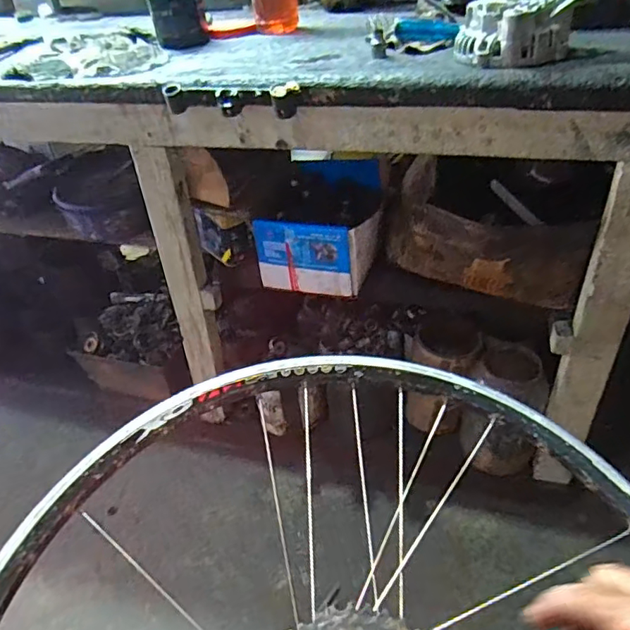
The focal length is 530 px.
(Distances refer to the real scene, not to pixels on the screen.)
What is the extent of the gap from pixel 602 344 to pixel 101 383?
1.06 metres

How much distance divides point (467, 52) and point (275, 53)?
321 mm

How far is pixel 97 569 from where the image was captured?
1050 mm

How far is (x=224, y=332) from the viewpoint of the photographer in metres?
1.30

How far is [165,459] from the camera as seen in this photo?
1.26 metres

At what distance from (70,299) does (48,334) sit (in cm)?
11.1

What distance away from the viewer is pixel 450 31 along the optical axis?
78.3 centimetres

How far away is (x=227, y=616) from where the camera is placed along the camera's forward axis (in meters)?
0.97

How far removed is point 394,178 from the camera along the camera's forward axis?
1.10m

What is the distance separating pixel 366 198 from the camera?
1.12 m

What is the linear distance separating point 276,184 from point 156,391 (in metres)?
0.54

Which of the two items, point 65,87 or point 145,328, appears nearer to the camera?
point 65,87

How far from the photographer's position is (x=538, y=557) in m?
1.05

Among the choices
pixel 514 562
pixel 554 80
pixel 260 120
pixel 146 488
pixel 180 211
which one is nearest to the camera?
pixel 554 80

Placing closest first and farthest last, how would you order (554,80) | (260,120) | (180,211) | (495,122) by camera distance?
1. (554,80)
2. (495,122)
3. (260,120)
4. (180,211)

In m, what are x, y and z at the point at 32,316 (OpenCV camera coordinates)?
(-0.765, 0.005, 1.445)

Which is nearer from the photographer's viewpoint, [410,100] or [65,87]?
[410,100]

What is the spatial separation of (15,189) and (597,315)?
1290mm

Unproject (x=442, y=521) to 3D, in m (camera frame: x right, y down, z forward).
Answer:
(0.259, 0.421, 1.089)

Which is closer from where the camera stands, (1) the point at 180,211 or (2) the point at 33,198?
(1) the point at 180,211

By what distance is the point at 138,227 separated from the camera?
119.5 cm

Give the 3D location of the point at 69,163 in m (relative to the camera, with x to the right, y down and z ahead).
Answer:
(-0.599, -0.369, 1.304)

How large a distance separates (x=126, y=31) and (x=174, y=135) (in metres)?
0.34
